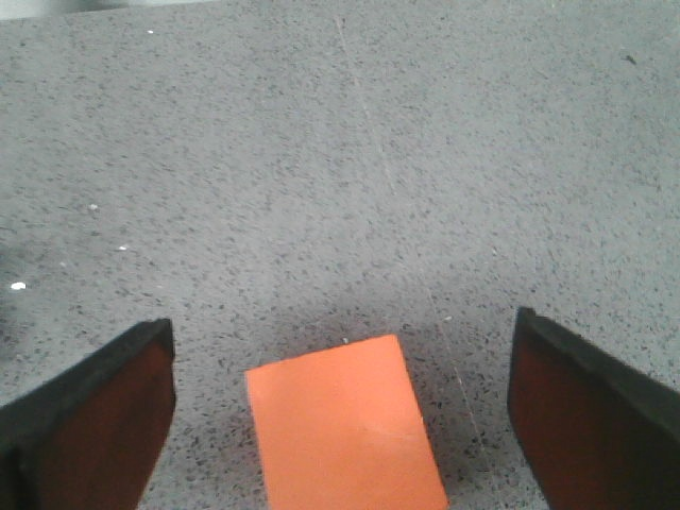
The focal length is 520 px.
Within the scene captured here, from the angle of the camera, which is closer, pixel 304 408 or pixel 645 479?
pixel 645 479

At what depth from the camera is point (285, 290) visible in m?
0.27

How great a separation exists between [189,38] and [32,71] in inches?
4.00

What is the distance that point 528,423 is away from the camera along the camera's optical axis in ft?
0.33

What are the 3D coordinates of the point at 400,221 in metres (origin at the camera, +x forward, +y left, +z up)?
(0.301, -0.034, 0.006)

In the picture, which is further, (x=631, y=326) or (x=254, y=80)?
(x=254, y=80)

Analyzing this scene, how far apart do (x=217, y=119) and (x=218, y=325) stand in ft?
0.45

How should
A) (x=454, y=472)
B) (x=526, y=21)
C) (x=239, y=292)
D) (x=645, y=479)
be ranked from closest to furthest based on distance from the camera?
(x=645, y=479), (x=454, y=472), (x=239, y=292), (x=526, y=21)

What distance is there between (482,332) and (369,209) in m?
0.09

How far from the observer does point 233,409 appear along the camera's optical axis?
0.790ft

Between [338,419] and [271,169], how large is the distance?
0.17 m

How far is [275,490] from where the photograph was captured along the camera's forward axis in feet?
0.56

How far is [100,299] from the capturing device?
263 millimetres

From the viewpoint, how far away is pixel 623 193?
322 mm

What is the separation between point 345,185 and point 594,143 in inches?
6.59

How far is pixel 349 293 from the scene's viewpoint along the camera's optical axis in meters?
0.28

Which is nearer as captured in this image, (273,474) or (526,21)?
(273,474)

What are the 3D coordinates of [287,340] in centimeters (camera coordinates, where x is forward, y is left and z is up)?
(26.0, 2.7, -5.4)

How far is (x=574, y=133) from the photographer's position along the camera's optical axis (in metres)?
0.34

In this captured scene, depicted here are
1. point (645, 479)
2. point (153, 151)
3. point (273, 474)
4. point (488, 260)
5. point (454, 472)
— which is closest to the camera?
point (645, 479)

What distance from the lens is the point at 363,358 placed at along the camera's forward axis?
19.6 centimetres

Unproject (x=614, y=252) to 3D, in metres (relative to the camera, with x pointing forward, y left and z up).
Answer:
(0.300, -0.157, -0.012)

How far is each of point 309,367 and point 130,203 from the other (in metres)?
0.16
